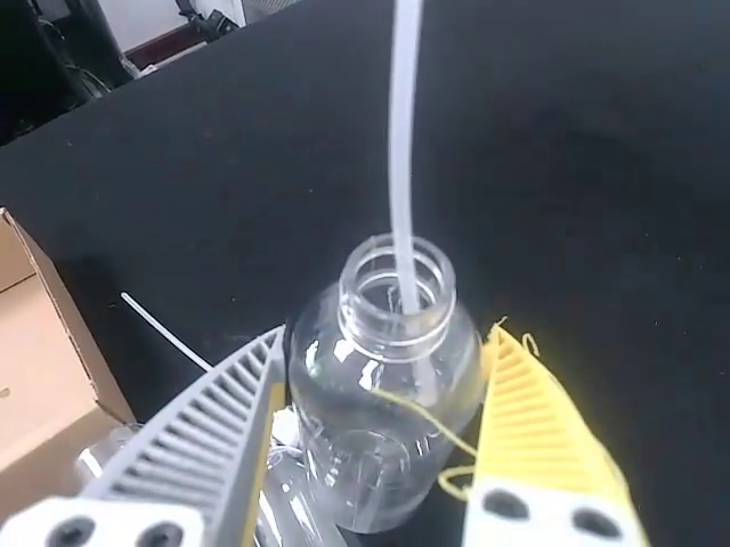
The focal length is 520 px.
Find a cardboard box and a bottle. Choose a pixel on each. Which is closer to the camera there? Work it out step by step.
Cardboard box: pixel (62, 401), depth ≈ 29.6 cm
Bottle: pixel (343, 427), depth ≈ 12.2 cm
Comparison: 12.2 < 29.6
Closer to the camera: bottle
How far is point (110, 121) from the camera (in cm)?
46.5
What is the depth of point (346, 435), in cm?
12.4
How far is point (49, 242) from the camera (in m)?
0.384
